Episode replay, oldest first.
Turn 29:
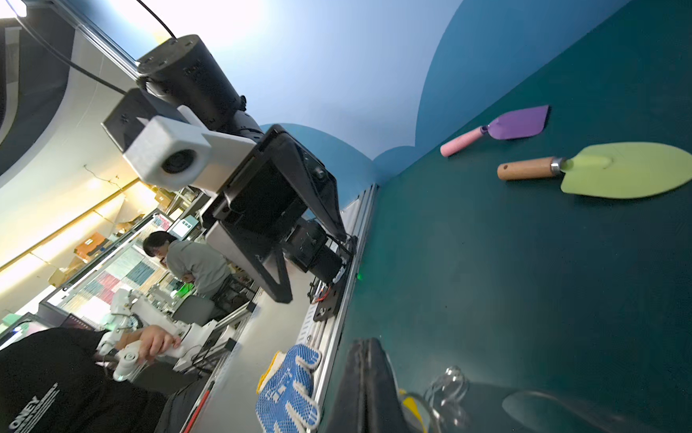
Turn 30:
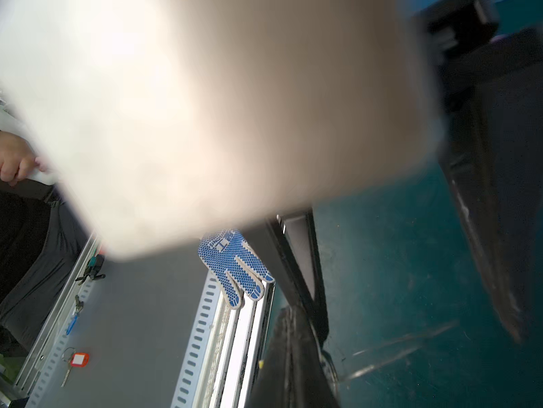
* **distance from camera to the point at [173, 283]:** 487 millimetres
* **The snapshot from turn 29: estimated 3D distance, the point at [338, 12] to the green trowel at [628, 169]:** 585 millimetres
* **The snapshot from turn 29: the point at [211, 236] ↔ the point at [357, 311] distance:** 329 millimetres
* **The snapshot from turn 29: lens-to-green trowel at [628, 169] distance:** 242 millimetres
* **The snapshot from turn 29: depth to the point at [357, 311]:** 475 millimetres
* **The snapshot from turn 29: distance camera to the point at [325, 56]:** 634 millimetres
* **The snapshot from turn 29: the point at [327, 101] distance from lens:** 700 millimetres
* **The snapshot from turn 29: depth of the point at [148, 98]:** 142 millimetres
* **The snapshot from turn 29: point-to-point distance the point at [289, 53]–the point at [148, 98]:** 608 millimetres
